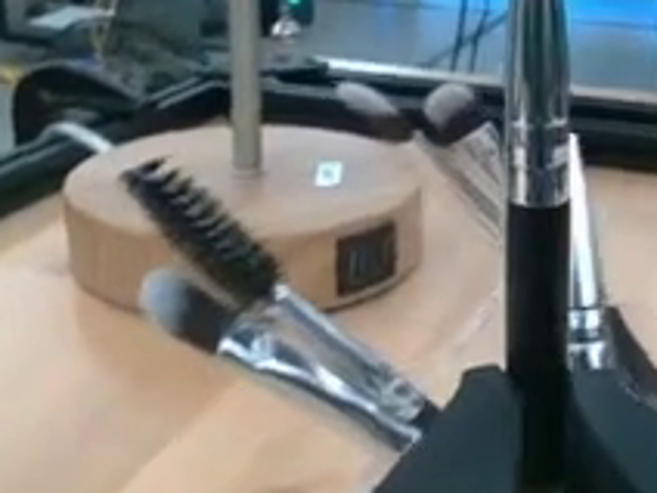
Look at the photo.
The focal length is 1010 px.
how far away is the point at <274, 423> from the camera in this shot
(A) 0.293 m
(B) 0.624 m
(A) 0.293 m
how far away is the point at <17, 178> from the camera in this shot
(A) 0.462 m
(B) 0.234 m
(A) 0.462 m
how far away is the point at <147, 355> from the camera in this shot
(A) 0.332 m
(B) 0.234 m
(A) 0.332 m
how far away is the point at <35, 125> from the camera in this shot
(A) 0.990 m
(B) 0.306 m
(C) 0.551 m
(C) 0.551 m
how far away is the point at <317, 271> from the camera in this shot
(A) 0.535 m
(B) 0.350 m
(B) 0.350 m
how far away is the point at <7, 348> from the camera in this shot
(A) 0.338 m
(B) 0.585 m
(A) 0.338 m
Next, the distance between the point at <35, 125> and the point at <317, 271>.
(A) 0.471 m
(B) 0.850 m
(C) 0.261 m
(C) 0.261 m
